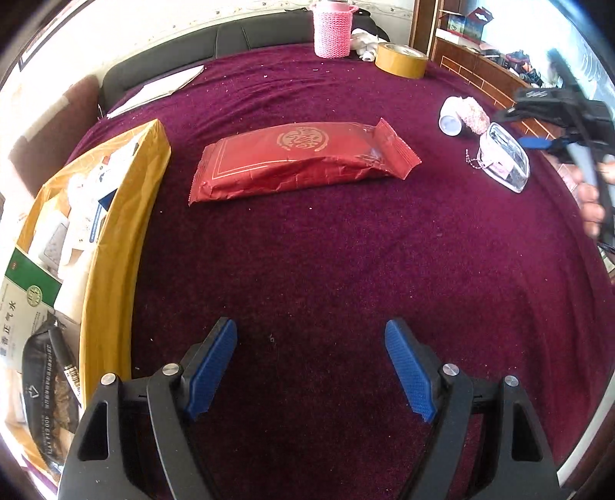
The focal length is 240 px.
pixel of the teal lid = can't see any teal lid
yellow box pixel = x=115, y=230
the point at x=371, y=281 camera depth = 132 millimeters
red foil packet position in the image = x=300, y=162
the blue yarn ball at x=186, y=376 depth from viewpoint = not found
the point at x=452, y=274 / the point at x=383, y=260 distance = 49 millimeters
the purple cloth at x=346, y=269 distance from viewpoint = 136 millimeters
